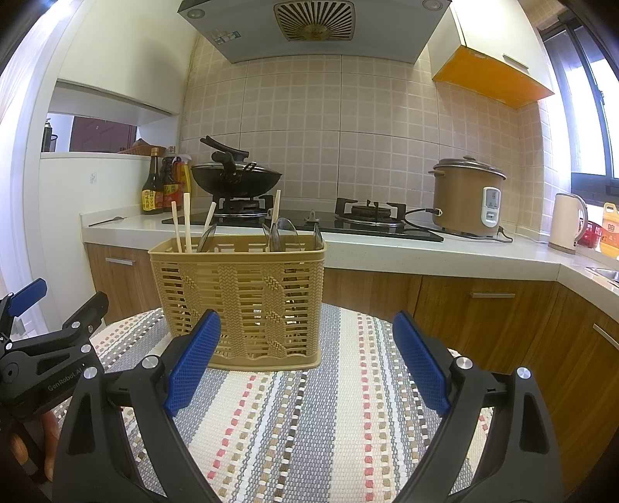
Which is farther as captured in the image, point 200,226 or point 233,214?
point 233,214

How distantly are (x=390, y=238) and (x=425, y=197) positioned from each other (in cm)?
60.2

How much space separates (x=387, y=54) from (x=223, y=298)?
45.52 inches

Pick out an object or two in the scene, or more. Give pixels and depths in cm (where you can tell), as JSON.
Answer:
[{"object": "kettle", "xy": [567, 223]}, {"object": "rice cooker", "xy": [466, 197], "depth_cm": 60.7}]

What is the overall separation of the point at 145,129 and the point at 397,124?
1317 millimetres

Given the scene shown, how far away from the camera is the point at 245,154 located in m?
0.742

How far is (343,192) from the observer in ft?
3.212

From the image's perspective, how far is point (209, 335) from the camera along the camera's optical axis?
9.1 cm

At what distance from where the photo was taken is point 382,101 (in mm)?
855

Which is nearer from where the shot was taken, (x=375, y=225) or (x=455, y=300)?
(x=455, y=300)

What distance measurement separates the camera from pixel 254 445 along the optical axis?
0.504ft

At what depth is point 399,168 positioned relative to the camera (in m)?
0.922

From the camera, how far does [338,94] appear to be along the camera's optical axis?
0.873 m

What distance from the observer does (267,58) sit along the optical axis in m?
0.853

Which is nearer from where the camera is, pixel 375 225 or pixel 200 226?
pixel 200 226

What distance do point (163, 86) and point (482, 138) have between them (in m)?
1.533

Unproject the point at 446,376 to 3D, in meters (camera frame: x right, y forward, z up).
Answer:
(0.045, 0.061, -0.041)

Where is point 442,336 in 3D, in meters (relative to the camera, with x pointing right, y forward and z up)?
(0.316, 0.472, -0.200)
